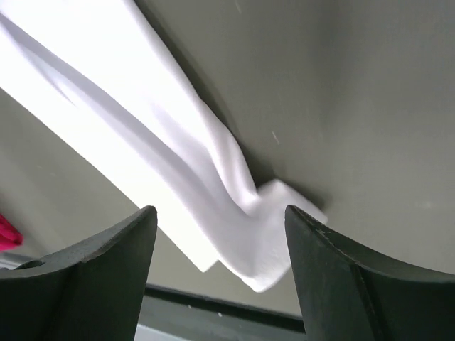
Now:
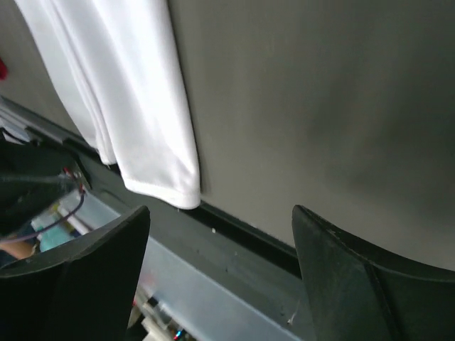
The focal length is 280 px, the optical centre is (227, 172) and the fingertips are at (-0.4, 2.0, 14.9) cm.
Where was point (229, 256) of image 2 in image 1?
[237, 330]
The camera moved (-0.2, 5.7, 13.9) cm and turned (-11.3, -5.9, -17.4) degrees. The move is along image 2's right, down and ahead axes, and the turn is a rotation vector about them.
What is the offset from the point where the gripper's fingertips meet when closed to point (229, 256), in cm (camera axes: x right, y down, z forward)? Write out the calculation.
Same point in image 1: (237, 330)
Lens distortion: small
Corrected for the turn = (237, 330) rotated by (11.3, 5.9, 17.4) degrees = (228, 265)
Disparity in y = 265 - 256 = 9 px, too small to triangulate
Depth ~ 30.0 cm
Right of the camera = (x - centre x) * depth / focal length = (229 - 227) * 30.0 / 280 = 0.2 cm
Down from the camera = (y - centre y) * depth / focal length = (256 - 172) * 30.0 / 280 = 9.0 cm
From the fingertips = (right, down, depth) - fingertips = (0.2, 9.0, 30.0) - (-0.4, 2.0, 14.9) = (0.6, 7.0, 15.1) cm
Between the fingers? no
